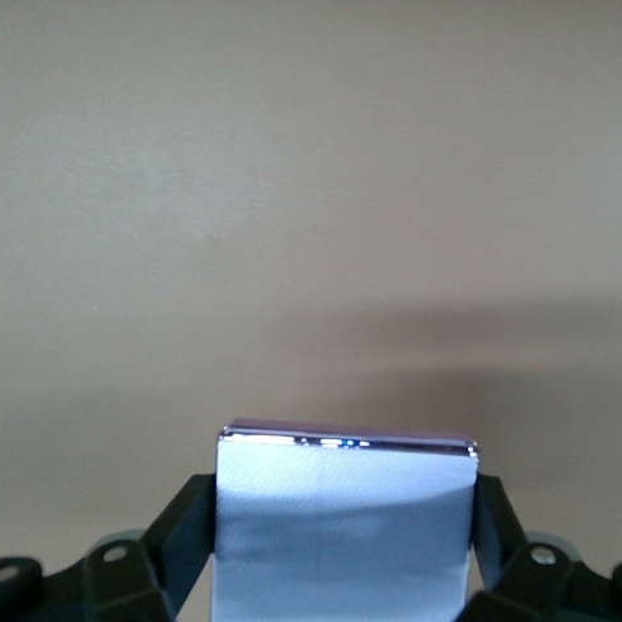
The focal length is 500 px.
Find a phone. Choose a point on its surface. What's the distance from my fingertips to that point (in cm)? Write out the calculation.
Where the fingertips would meet: pixel (349, 495), depth ≈ 16.4 cm
Phone: pixel (344, 524), depth ≈ 14.1 cm
Forward = object depth − fingertip depth = 14.1 − 16.4 = -2.3 cm
Right of the fingertips ≈ 0.0 cm
Down from the fingertips ≈ 0.0 cm
Straight-line distance = √(forward² + right² + down²) = √((-2.3)² + 0.0² + 0.0²) = 2.3 cm
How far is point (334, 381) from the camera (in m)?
0.361
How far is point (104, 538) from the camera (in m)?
0.362
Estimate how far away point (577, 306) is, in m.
0.367
